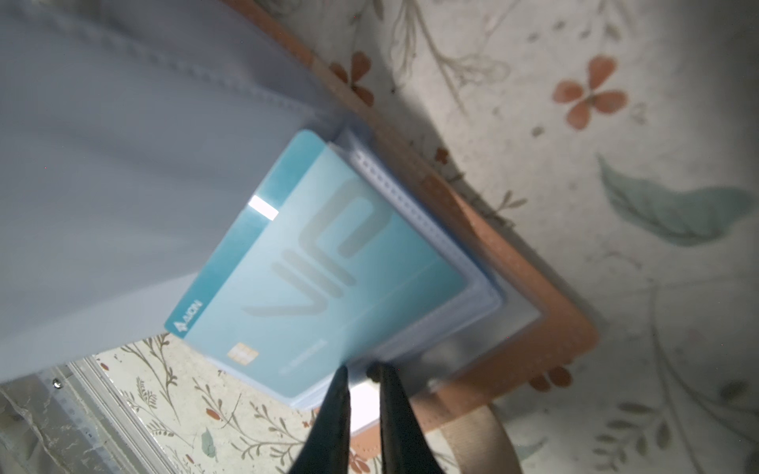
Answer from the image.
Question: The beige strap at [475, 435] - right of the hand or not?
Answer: Yes.

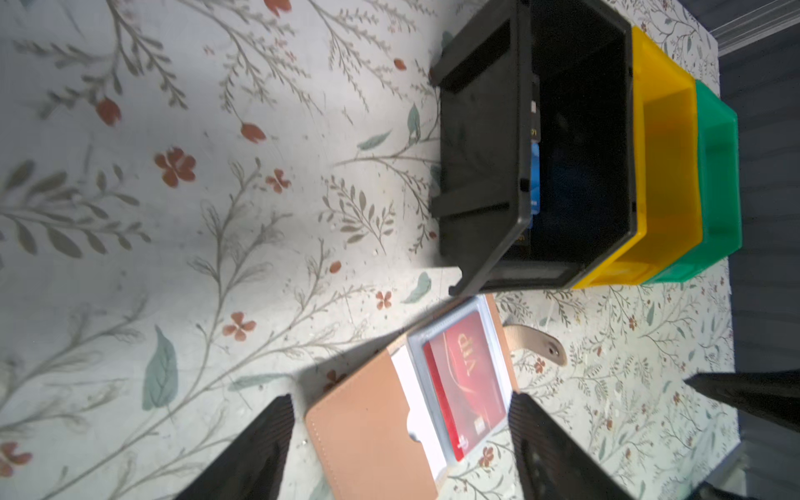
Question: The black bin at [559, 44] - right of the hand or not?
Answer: Yes.

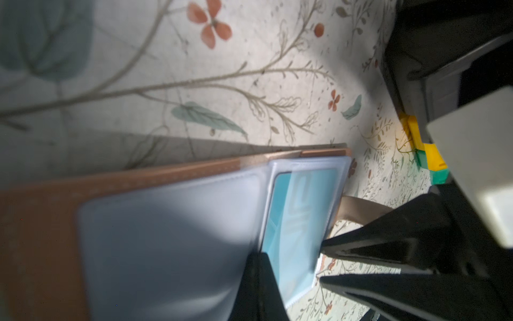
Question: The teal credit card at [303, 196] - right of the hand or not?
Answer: Yes.

